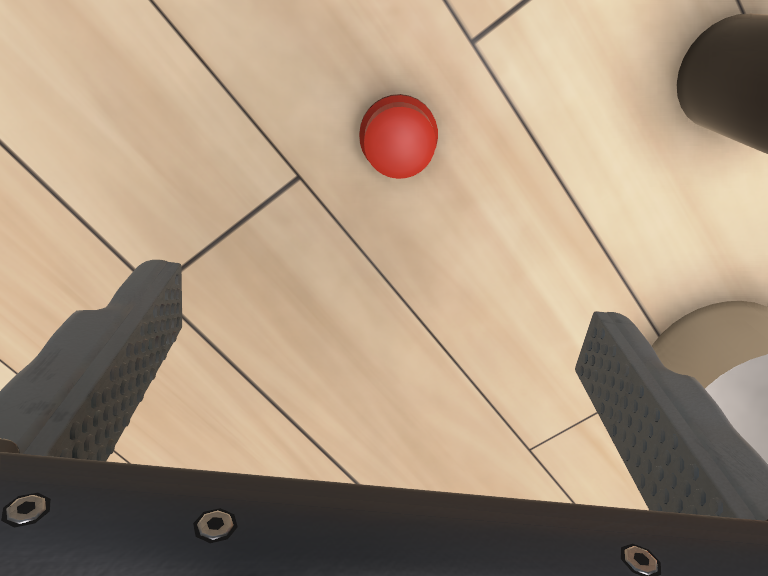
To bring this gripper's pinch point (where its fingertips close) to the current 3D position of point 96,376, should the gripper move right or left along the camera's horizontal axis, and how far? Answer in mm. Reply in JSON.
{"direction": "left", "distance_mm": 54}

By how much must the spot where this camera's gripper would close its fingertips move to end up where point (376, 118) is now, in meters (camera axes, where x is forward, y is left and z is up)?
(0.145, 0.005, 0.096)

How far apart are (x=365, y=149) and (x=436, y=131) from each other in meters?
0.043

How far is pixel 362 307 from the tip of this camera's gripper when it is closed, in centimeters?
22.1

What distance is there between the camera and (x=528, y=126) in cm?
33.5

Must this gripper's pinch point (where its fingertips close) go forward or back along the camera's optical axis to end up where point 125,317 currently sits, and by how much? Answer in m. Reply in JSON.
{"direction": "back", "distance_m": 0.036}

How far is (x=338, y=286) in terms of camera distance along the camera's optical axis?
378 millimetres

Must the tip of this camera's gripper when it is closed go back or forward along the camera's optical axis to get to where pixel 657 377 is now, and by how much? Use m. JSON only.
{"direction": "back", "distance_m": 0.030}

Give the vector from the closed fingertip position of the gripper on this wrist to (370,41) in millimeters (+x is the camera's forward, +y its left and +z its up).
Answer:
(150, 8, 138)

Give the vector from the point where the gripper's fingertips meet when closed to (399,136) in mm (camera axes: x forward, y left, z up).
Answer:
(146, -7, 87)

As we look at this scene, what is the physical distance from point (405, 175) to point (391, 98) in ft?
0.138

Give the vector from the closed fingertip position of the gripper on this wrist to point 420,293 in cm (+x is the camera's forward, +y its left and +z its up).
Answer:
(21.6, -2.2, 0.5)

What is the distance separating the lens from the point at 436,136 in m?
0.332

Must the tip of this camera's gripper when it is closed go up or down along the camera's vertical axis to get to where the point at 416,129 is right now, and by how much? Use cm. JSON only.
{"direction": "up", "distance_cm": 9.0}

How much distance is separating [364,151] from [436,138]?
41 millimetres

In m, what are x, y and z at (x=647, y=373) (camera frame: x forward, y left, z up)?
(0.137, -0.061, -0.020)

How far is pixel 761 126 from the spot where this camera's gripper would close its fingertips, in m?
0.202

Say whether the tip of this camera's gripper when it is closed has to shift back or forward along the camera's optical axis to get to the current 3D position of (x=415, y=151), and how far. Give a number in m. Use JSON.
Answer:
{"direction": "forward", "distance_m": 0.150}

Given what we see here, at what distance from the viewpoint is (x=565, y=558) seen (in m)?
0.071

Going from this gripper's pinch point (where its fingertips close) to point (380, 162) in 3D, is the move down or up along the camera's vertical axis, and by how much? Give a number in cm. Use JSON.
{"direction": "up", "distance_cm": 7.5}
